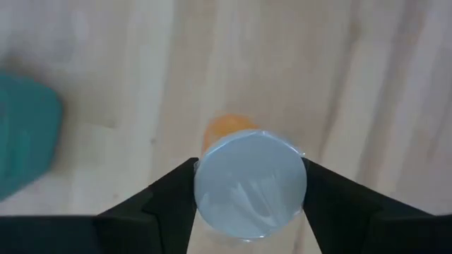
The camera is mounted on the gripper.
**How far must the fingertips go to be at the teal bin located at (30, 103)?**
About 23.1 centimeters.

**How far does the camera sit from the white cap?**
Roughly 9.3 centimeters from the viewpoint.

